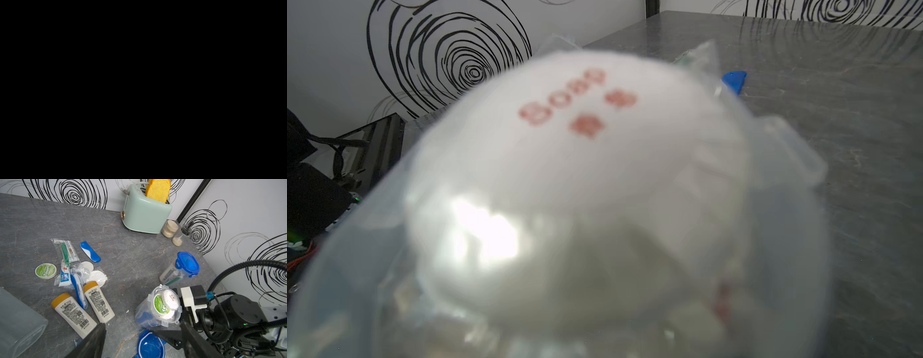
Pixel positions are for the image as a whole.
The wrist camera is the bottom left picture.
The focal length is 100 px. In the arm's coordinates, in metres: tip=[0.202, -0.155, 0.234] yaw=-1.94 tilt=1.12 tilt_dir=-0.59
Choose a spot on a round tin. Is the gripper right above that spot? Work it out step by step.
Round tin: at (45, 271)
Spot straight below the gripper: (107, 337)
Error right in the image ≈ -0.199 m
Error up in the image ≈ 0.146 m
Image right, in the arm's axes = (cos(yaw), sin(yaw)) = (cos(-1.94), sin(-1.94)) = (-0.361, -0.933)
Image up, in the arm's axes = (-sin(yaw), cos(yaw)) = (0.933, -0.361)
Move = error right × image right + error up × image up = -0.199 × (-0.361, -0.933) + 0.146 × (0.933, -0.361) = (0.208, 0.133) m
Goal = tip + move = (0.202, -0.155) + (0.208, 0.133) = (0.410, -0.022) m
Distance to move = √(0.208² + 0.133²) = 0.247 m
Lined up (within 0.02 m)? 0.247 ≥ 0.02, so no
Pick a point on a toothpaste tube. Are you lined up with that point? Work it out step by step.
Toothpaste tube: at (64, 275)
Spot straight below the gripper: (107, 337)
Error right in the image ≈ -0.147 m
Error up in the image ≈ 0.137 m
Image right, in the arm's axes = (cos(yaw), sin(yaw)) = (cos(-1.94), sin(-1.94)) = (-0.361, -0.933)
Image up, in the arm's axes = (-sin(yaw), cos(yaw)) = (0.933, -0.361)
Move = error right × image right + error up × image up = -0.147 × (-0.361, -0.933) + 0.137 × (0.933, -0.361) = (0.181, 0.088) m
Goal = tip + move = (0.202, -0.155) + (0.181, 0.088) = (0.383, -0.067) m
Distance to move = √(0.181² + 0.088²) = 0.201 m
Lined up (within 0.02 m)? 0.201 ≥ 0.02, so no
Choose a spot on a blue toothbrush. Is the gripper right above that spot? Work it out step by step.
Blue toothbrush: at (79, 290)
Spot straight below the gripper: (107, 337)
Error right in the image ≈ -0.099 m
Error up in the image ≈ 0.103 m
Image right, in the arm's axes = (cos(yaw), sin(yaw)) = (cos(-1.94), sin(-1.94)) = (-0.361, -0.933)
Image up, in the arm's axes = (-sin(yaw), cos(yaw)) = (0.933, -0.361)
Move = error right × image right + error up × image up = -0.099 × (-0.361, -0.933) + 0.103 × (0.933, -0.361) = (0.132, 0.055) m
Goal = tip + move = (0.202, -0.155) + (0.132, 0.055) = (0.334, -0.100) m
Distance to move = √(0.132² + 0.055²) = 0.143 m
Lined up (within 0.02 m)? 0.143 ≥ 0.02, so no
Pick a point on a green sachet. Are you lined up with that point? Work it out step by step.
Green sachet: at (65, 251)
Spot straight below the gripper: (107, 337)
Error right in the image ≈ -0.172 m
Error up in the image ≈ 0.213 m
Image right, in the arm's axes = (cos(yaw), sin(yaw)) = (cos(-1.94), sin(-1.94)) = (-0.361, -0.933)
Image up, in the arm's axes = (-sin(yaw), cos(yaw)) = (0.933, -0.361)
Move = error right × image right + error up × image up = -0.172 × (-0.361, -0.933) + 0.213 × (0.933, -0.361) = (0.261, 0.084) m
Goal = tip + move = (0.202, -0.155) + (0.261, 0.084) = (0.463, -0.071) m
Distance to move = √(0.261² + 0.084²) = 0.274 m
Lined up (within 0.02 m)? 0.274 ≥ 0.02, so no
